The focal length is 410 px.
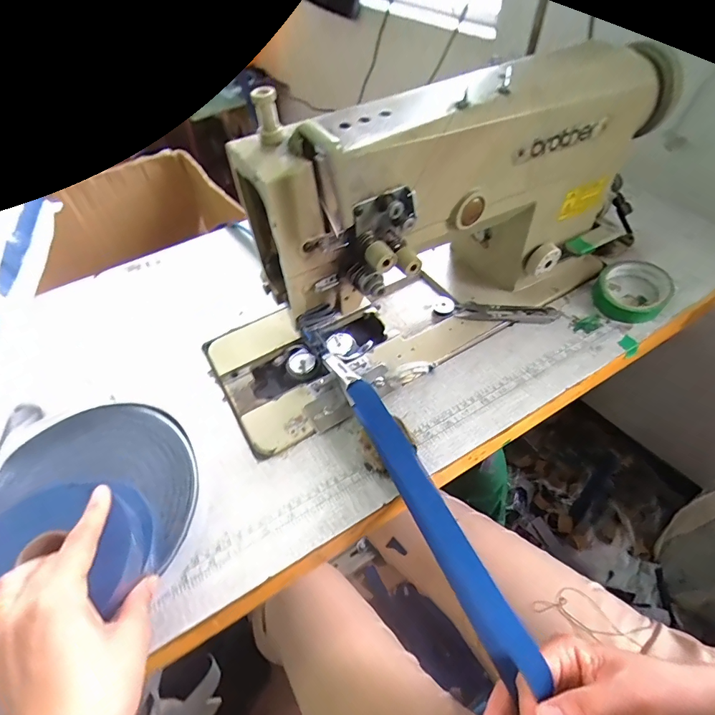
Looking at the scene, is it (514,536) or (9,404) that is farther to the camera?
(514,536)

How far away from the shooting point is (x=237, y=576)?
35.4 centimetres

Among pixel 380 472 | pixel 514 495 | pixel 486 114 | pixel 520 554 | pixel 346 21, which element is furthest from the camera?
pixel 346 21

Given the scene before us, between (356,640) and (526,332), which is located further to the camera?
(526,332)

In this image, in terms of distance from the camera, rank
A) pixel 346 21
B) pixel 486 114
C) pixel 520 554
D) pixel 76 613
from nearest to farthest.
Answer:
pixel 76 613, pixel 486 114, pixel 520 554, pixel 346 21

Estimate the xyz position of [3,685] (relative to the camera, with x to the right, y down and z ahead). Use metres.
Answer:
(-0.191, 0.177, 0.223)

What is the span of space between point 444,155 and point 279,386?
306 mm

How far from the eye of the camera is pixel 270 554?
14.34 inches

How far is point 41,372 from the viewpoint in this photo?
46.8 cm

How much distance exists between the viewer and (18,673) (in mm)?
221

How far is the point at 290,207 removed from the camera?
0.306m

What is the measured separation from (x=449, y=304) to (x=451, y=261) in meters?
0.082

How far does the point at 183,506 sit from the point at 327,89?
1.425 m

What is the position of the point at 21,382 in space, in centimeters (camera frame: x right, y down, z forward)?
(-36.7, 2.7, 45.1)

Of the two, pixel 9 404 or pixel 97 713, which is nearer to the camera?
pixel 97 713

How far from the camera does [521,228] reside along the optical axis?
46.0 centimetres

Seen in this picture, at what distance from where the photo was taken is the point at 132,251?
1.114 meters

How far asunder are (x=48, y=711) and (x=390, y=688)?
31.6cm

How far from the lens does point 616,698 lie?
0.845ft

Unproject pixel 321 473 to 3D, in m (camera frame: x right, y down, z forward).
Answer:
(-0.036, 0.114, 0.407)

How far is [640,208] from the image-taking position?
2.507 feet

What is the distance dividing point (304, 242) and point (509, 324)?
0.944 feet

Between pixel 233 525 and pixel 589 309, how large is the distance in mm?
476
